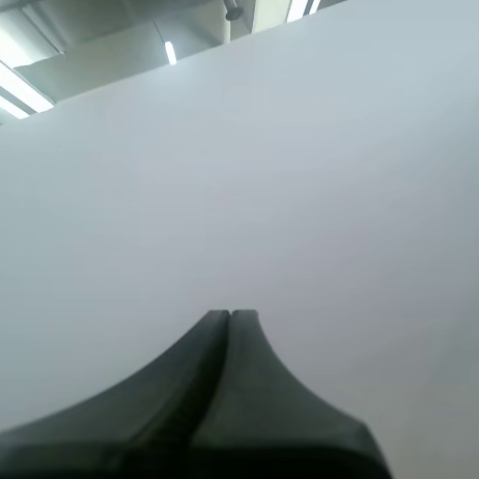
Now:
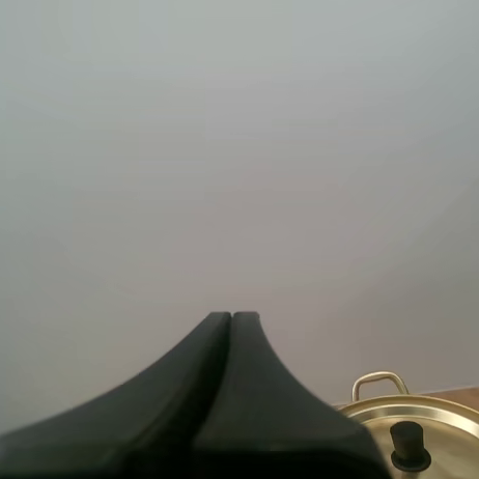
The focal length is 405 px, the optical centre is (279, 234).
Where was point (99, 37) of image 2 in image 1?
[83, 372]
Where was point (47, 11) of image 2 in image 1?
[32, 364]
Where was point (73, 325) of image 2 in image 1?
out of view
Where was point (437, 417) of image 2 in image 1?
out of view
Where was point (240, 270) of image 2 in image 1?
out of view
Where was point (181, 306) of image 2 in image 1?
out of view
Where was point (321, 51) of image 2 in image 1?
[276, 332]
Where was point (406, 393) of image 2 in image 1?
out of view
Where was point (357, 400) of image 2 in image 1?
out of view
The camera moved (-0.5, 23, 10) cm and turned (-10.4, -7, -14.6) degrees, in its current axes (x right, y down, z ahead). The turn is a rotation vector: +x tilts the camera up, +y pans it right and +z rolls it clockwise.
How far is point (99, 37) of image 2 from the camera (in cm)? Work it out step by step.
Same point in image 1: (83, 372)
Lens distortion: small
Without the rotation = (83, 372) rotated by (10.4, 7, 14.6) degrees = (129, 247)
Disparity in y = 247 - 37 = 210 px
Pixels from centre = 247 - 234 = 13 px
Depth = (focal length * move down - pixels from centre * move ahead) / disparity = (405 * 23 - 13 * 10) / 210 = (9315 - 130) / 210 = 9185 / 210 = 43.7 cm
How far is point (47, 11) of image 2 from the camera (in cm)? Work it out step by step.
Same point in image 1: (32, 364)
Lens distortion: small
Without the rotation = (32, 364) rotated by (10.4, 7, 14.6) degrees = (87, 228)
Disparity in y = 228 - 11 = 217 px
Pixels from centre = 228 - 234 = -6 px
Depth = (focal length * move down - pixels from centre * move ahead) / disparity = (405 * 23 - (-6) * 10) / 217 = (9315 - (-60)) / 217 = 9375 / 217 = 43.2 cm
